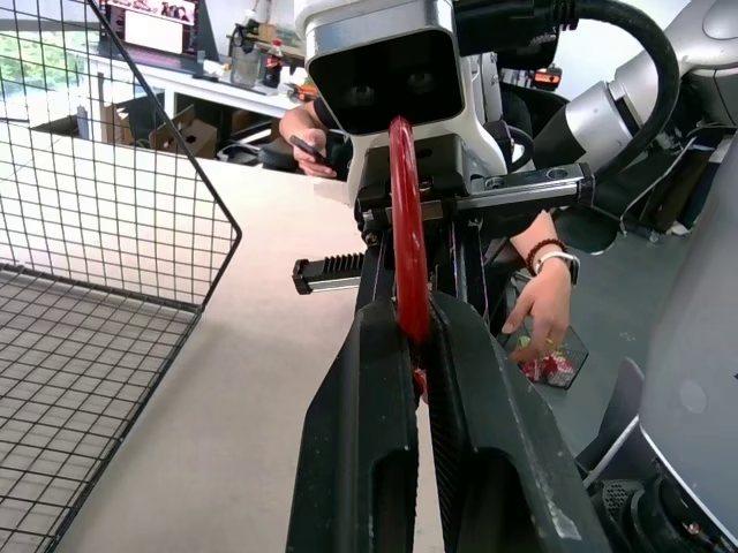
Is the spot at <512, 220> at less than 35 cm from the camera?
yes
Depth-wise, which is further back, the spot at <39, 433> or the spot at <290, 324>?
spot at <290, 324>
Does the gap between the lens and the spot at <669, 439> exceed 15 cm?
yes
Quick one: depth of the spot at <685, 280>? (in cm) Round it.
30
